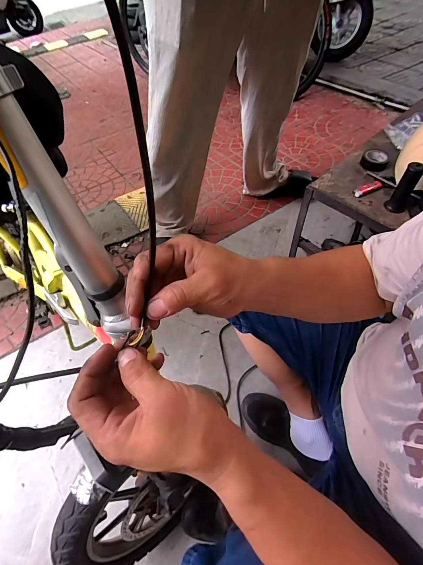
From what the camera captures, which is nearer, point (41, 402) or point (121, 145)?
point (41, 402)

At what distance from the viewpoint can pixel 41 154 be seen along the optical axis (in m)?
0.245

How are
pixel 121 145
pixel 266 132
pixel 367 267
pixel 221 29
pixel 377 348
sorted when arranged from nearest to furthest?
1. pixel 367 267
2. pixel 377 348
3. pixel 221 29
4. pixel 266 132
5. pixel 121 145

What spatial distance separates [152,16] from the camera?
23.86 inches

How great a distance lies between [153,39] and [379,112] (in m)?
1.628

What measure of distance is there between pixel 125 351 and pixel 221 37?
27.84 inches

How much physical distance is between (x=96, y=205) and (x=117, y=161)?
38.9cm

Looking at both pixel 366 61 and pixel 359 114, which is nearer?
pixel 359 114

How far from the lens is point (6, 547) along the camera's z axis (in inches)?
26.21

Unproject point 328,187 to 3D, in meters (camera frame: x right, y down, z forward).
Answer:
(0.303, -0.245, 0.770)

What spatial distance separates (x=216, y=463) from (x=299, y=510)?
9.1cm

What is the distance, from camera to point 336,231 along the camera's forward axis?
1188mm

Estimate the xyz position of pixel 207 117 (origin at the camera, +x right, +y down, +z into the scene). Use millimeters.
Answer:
(-12, -469, 850)

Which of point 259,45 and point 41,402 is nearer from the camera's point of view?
point 259,45

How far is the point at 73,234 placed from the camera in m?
0.286

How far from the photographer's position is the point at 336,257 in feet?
1.283

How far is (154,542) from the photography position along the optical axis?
0.617m

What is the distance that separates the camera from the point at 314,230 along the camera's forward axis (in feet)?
3.939

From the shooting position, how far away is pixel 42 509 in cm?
70.0

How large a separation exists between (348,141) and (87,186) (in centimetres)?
136.9

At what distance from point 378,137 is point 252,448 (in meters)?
0.982

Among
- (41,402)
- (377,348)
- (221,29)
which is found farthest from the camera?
(41,402)

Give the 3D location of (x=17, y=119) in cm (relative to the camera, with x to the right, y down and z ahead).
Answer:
(-14.6, -12.2, 22.4)
